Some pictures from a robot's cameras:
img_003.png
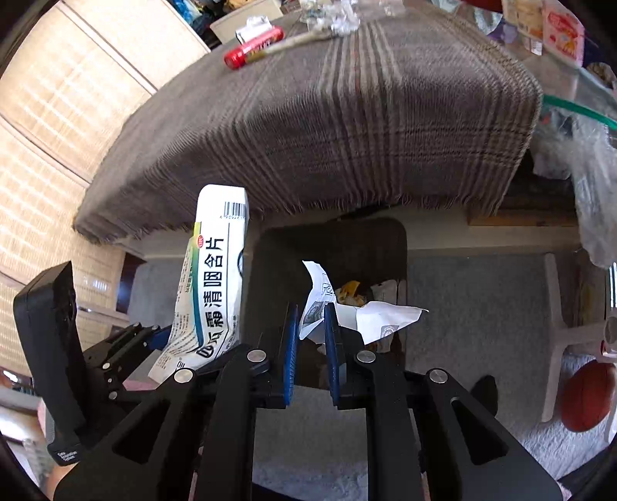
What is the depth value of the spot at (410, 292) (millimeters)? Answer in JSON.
{"estimate_mm": 418}
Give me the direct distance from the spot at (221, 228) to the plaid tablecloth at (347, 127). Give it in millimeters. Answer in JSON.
{"estimate_mm": 121}
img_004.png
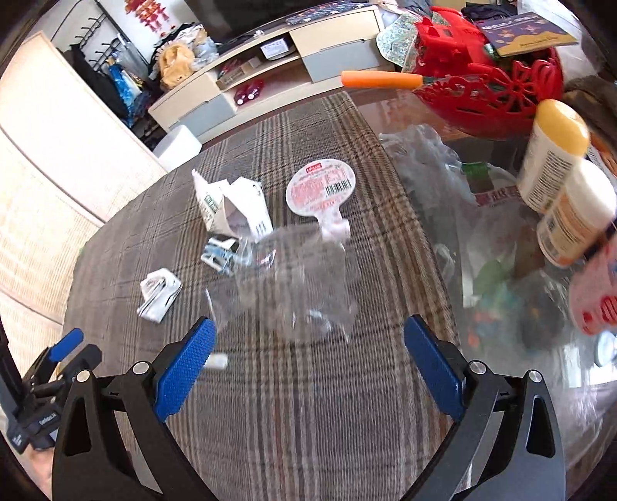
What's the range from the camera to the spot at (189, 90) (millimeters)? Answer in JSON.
{"estimate_mm": 1022}
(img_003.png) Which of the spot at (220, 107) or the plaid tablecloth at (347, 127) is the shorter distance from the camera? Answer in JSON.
{"estimate": "plaid tablecloth at (347, 127)"}
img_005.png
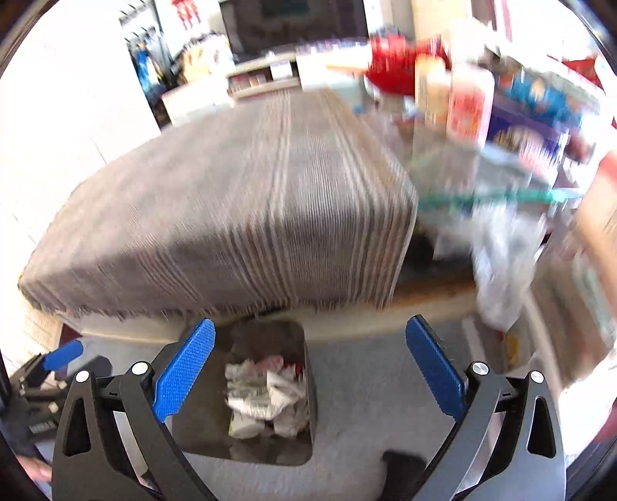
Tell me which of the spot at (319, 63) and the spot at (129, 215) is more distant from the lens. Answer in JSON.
{"estimate": "spot at (319, 63)"}
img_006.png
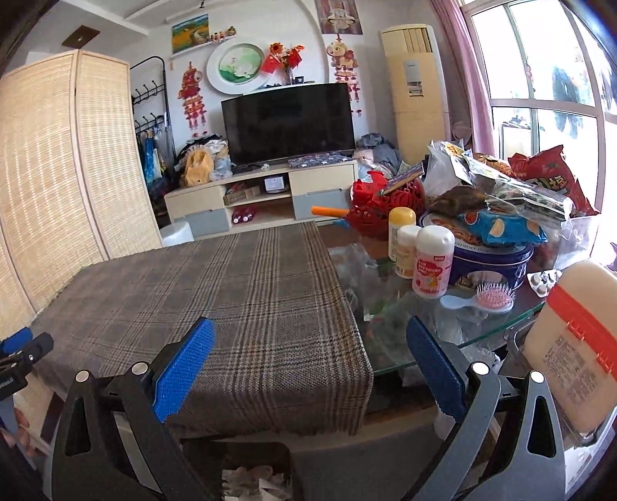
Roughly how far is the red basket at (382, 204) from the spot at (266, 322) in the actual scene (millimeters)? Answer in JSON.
{"estimate_mm": 310}
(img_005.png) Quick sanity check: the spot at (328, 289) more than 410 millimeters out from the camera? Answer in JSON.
{"estimate": false}
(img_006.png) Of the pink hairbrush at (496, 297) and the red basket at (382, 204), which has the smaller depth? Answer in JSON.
{"estimate": "pink hairbrush"}
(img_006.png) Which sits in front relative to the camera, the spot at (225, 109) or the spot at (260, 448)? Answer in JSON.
{"estimate": "spot at (260, 448)"}
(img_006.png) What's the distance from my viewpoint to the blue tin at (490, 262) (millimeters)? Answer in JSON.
{"estimate_mm": 288}
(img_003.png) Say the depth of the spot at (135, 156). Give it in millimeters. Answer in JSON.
{"estimate_mm": 281}
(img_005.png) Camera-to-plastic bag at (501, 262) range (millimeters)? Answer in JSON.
{"estimate_mm": 213}
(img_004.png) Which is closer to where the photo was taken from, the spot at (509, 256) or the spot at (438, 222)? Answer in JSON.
{"estimate": "spot at (509, 256)"}
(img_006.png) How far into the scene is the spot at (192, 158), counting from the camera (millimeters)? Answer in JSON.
{"estimate_mm": 1573}
